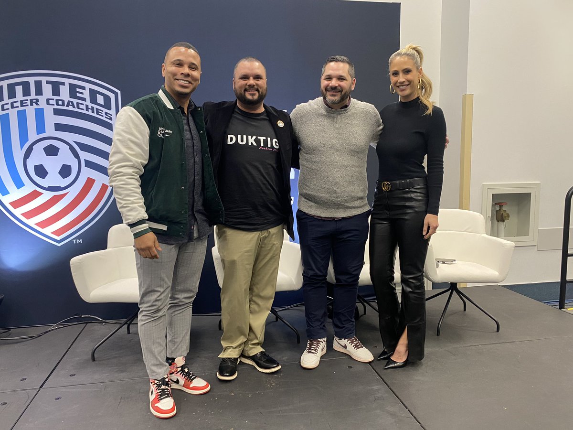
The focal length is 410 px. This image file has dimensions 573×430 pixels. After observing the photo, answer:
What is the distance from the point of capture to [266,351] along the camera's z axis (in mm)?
2764

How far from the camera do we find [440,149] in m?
2.35

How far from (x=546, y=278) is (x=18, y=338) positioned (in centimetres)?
482

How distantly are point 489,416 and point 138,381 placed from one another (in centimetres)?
193

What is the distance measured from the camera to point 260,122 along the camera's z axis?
239cm

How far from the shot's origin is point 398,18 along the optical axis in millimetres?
3654

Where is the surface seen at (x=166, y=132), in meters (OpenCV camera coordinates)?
(-0.60, -0.41, 2.03)

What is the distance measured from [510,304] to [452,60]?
2.33 metres

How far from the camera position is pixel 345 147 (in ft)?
8.02

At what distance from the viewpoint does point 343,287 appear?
8.63ft

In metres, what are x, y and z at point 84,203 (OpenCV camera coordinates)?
(-1.62, -0.09, 3.28)

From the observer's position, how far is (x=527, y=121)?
4.01m

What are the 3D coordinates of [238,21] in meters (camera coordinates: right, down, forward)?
(-0.39, -1.59, 3.36)

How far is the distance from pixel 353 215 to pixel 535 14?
3105 millimetres

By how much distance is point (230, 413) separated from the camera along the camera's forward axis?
2.08 m

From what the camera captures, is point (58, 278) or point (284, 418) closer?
point (284, 418)

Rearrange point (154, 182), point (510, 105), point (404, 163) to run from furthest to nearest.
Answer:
point (510, 105), point (404, 163), point (154, 182)

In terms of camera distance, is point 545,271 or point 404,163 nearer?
point 404,163

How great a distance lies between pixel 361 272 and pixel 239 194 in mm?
1119

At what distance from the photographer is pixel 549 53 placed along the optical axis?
13.1ft

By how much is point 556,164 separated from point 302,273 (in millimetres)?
3112

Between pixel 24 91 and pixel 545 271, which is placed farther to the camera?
pixel 545 271

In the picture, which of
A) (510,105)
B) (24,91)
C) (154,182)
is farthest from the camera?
(510,105)
